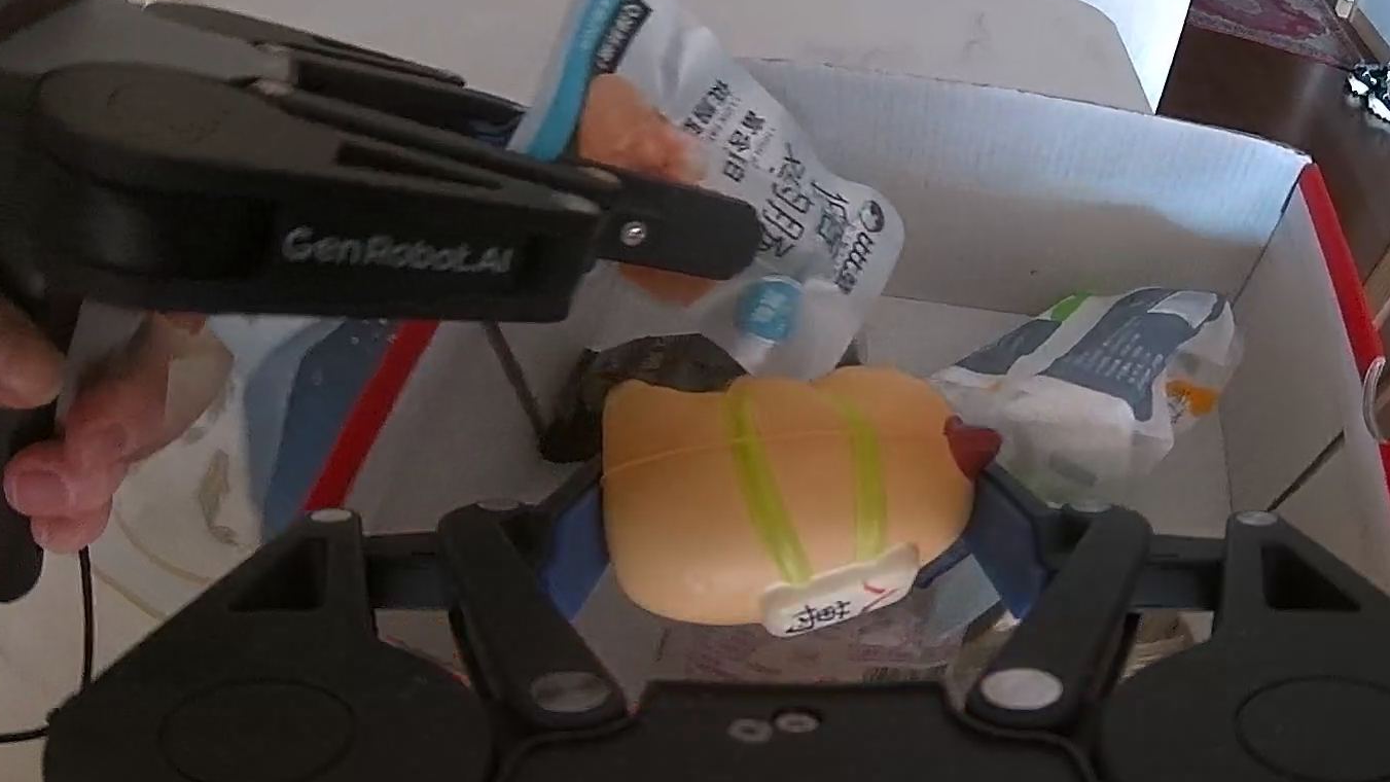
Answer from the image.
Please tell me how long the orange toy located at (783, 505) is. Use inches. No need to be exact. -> About 2 in.
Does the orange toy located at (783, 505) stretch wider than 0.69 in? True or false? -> True.
